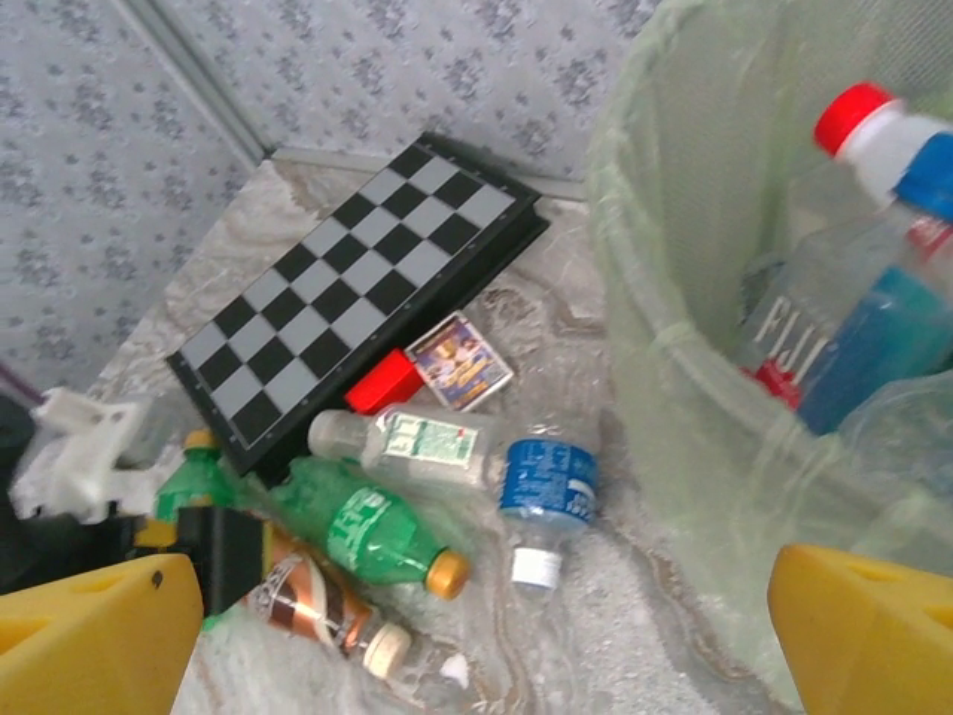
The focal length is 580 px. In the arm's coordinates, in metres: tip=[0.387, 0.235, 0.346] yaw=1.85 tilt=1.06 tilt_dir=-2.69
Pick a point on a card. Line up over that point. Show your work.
Card: at (459, 361)
Spot straight below the gripper: (641, 701)
Gap right in the picture ≈ -0.107 m
Gap up in the picture ≈ 0.251 m
Picture right, in the arm's axes = (cos(yaw), sin(yaw)) = (cos(1.85), sin(1.85)) = (-0.276, 0.961)
Picture up, in the arm's axes = (-sin(yaw), cos(yaw)) = (-0.961, -0.276)
Move = gap right × picture right + gap up × picture up = -0.107 × (-0.276, 0.961) + 0.251 × (-0.961, -0.276) = (-0.212, -0.172) m
New position = tip + move = (0.387, 0.235) + (-0.212, -0.172) = (0.175, 0.063) m
Distance to move = √((-0.212)² + (-0.172)²) = 0.273 m
Lined up already (within 0.02 m)? 0.273 ≥ 0.02, so no
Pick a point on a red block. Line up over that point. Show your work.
Red block: at (384, 383)
Spot straight below the gripper: (641, 701)
Gap right in the picture ≈ -0.170 m
Gap up in the picture ≈ 0.235 m
Picture right, in the arm's axes = (cos(yaw), sin(yaw)) = (cos(1.85), sin(1.85)) = (-0.276, 0.961)
Picture up, in the arm's axes = (-sin(yaw), cos(yaw)) = (-0.961, -0.276)
Move = gap right × picture right + gap up × picture up = -0.170 × (-0.276, 0.961) + 0.235 × (-0.961, -0.276) = (-0.179, -0.228) m
New position = tip + move = (0.387, 0.235) + (-0.179, -0.228) = (0.208, 0.007) m
Distance to move = √((-0.179)² + (-0.228)²) = 0.290 m
Lined up already (within 0.02 m)? 0.290 ≥ 0.02, so no
